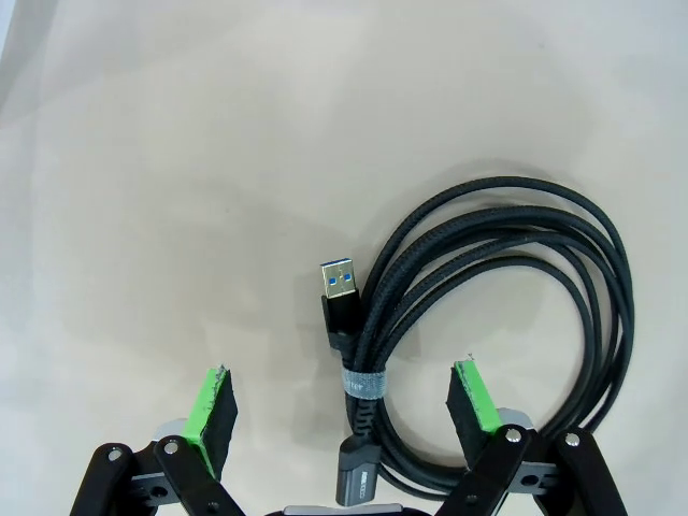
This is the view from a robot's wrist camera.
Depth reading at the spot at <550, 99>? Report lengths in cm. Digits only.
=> 14.3
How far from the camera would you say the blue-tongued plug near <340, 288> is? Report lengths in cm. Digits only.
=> 14.4
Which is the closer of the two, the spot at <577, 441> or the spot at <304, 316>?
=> spot at <577, 441>
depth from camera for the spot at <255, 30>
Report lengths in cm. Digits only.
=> 13.1
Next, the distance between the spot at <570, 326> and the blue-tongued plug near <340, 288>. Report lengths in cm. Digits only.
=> 11.6
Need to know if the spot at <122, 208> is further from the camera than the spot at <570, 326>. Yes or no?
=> no
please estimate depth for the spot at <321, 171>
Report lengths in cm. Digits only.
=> 14.5
